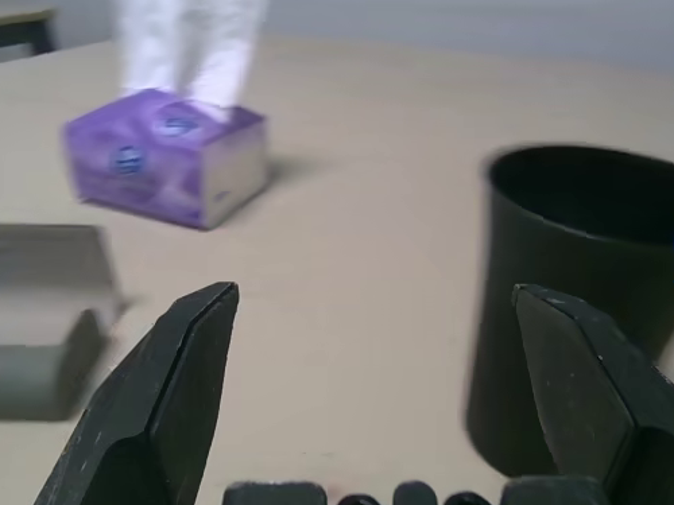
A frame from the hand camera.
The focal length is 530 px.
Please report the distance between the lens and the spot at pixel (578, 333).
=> Roughly 9.7 centimetres from the viewpoint.
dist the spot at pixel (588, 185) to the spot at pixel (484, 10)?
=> Best guess: 109.1 centimetres.
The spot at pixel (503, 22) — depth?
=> Depth: 115.7 centimetres.
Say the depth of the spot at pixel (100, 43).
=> I'd say 98.1 centimetres.
